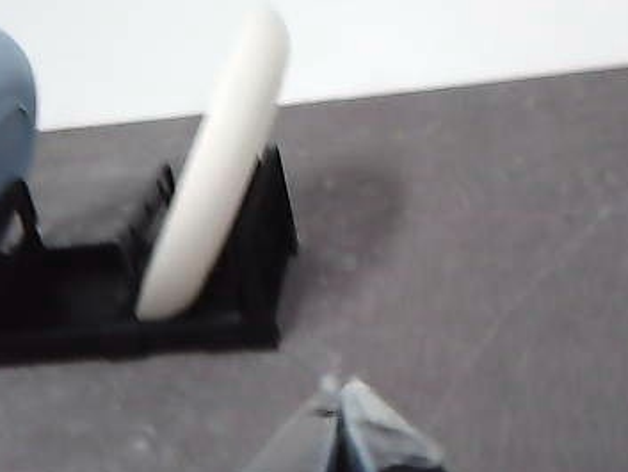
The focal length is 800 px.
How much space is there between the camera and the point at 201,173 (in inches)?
15.32

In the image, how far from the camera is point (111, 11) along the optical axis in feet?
2.55

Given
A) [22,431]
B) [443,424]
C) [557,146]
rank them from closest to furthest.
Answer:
[443,424] < [22,431] < [557,146]

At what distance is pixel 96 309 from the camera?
50.8cm

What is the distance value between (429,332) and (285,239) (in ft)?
0.43

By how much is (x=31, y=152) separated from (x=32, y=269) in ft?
0.26

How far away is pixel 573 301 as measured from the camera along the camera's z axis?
0.45m

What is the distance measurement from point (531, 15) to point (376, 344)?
0.43m

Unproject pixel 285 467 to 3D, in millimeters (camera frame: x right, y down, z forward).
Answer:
(-4, 29, 99)

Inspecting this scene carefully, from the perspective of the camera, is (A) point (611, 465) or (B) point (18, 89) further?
(B) point (18, 89)

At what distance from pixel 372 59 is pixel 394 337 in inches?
15.77

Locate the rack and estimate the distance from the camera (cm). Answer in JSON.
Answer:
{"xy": [45, 296], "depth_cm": 53.1}

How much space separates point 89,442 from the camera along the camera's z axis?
0.42m

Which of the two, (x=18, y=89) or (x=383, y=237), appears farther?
(x=383, y=237)

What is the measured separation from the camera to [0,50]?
45.2cm

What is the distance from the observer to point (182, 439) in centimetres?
40.9

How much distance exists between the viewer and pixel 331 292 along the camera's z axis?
19.77 inches

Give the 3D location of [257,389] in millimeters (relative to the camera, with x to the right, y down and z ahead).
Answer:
(-31, 83, 432)
